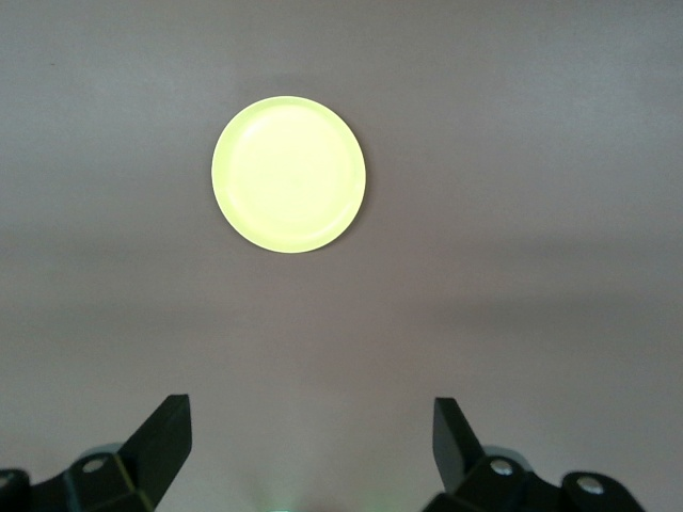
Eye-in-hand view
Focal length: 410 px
Operator: how wide would u say the yellow plate is
a) 18.3 centimeters
b) 38.5 centimeters
c) 8.7 centimeters
Robot: a
Operator: How far is the yellow plate from where the picture was taken?
a) 15.2 centimeters
b) 50.1 centimeters
c) 27.6 centimeters
Robot: b
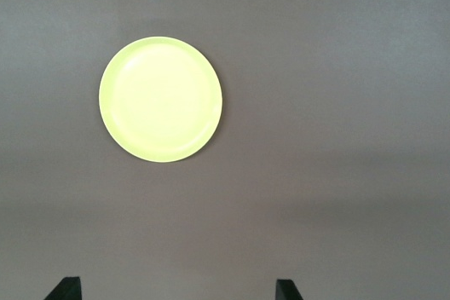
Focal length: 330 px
Operator: How far is the yellow plate from where the picture was taken?
a) 103.2 centimeters
b) 24.4 centimeters
c) 50.2 centimeters
Robot: c
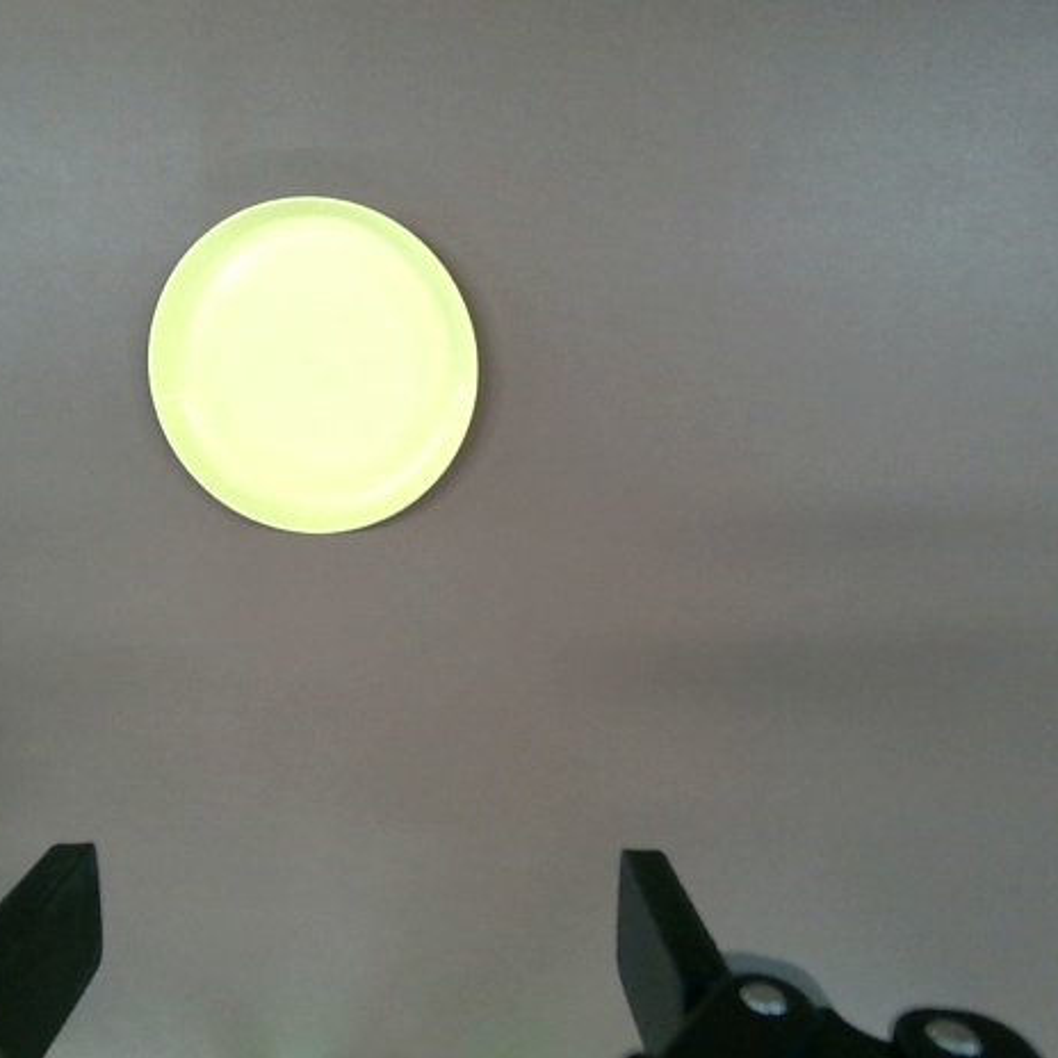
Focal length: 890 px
Operator: How far is the yellow plate from where the picture was taken?
a) 49.9 centimeters
b) 90.1 centimeters
Robot: a
